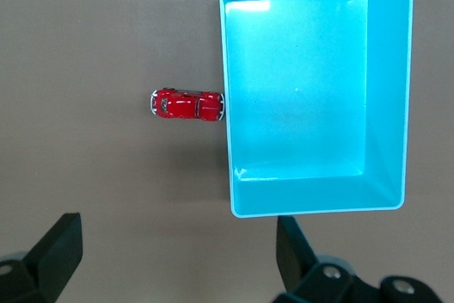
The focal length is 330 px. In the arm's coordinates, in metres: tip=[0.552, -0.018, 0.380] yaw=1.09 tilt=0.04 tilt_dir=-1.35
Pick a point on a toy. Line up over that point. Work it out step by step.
Toy: pixel (186, 104)
Where the gripper would land: (201, 109)
Error right in the picture: about -0.024 m
Error up in the picture: about 0.009 m
Picture right, in the arm's axes = (cos(yaw), sin(yaw)) = (cos(1.09), sin(1.09)) = (0.462, 0.887)
Picture up, in the arm's axes = (-sin(yaw), cos(yaw)) = (-0.887, 0.462)
Move = error right * picture right + error up * picture up = -0.024 * (0.462, 0.887) + 0.009 * (-0.887, 0.462) = (-0.019, -0.017) m
Goal = tip + move = (0.552, -0.018) + (-0.019, -0.017) = (0.533, -0.035) m
Distance to move = sqrt((-0.019)^2 + (-0.017)^2) = 0.025 m
Already lined up (within 0.02 m)? 0.025 >= 0.02, so no
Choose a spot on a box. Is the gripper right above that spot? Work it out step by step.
Box: pixel (387, 93)
Where the gripper would land: (201, 109)
Error right in the picture: about 0.266 m
Error up in the picture: about 0.027 m
Picture right, in the arm's axes = (cos(yaw), sin(yaw)) = (cos(1.09), sin(1.09)) = (0.462, 0.887)
Picture up, in the arm's axes = (-sin(yaw), cos(yaw)) = (-0.887, 0.462)
Move = error right * picture right + error up * picture up = 0.266 * (0.462, 0.887) + 0.027 * (-0.887, 0.462) = (0.099, 0.248) m
Goal = tip + move = (0.552, -0.018) + (0.099, 0.248) = (0.651, 0.230) m
Distance to move = sqrt(0.099^2 + 0.248^2) = 0.267 m
Lined up (within 0.02 m)? 0.267 >= 0.02, so no
